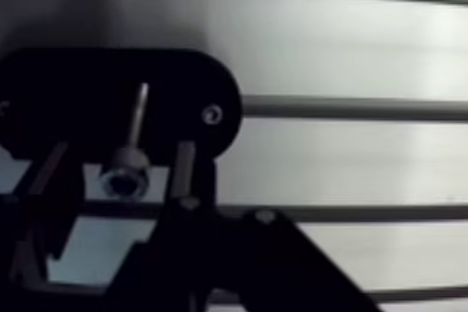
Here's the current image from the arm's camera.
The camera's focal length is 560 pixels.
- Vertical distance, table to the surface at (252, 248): 102 millimetres.
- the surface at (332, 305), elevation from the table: 123 millimetres.
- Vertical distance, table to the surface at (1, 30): 0 millimetres.
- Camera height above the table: 202 millimetres.
